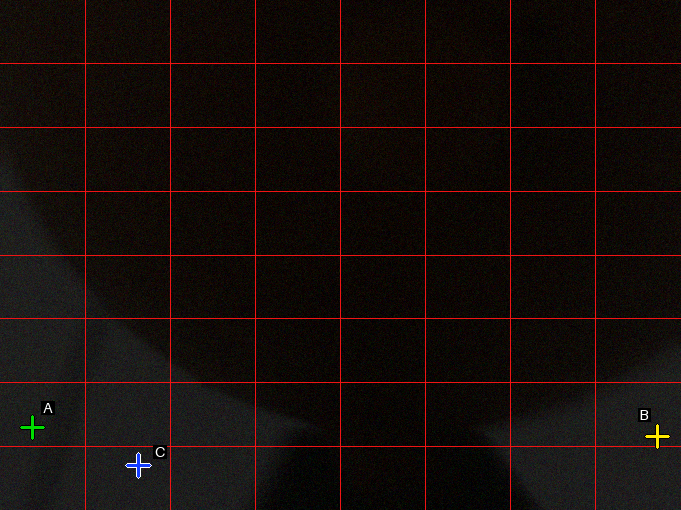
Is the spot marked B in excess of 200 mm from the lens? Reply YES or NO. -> YES.
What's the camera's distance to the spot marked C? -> 474 mm from the camera.
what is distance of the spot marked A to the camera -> It's about 472 mm away.
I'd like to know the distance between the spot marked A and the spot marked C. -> Just about 49 mm.
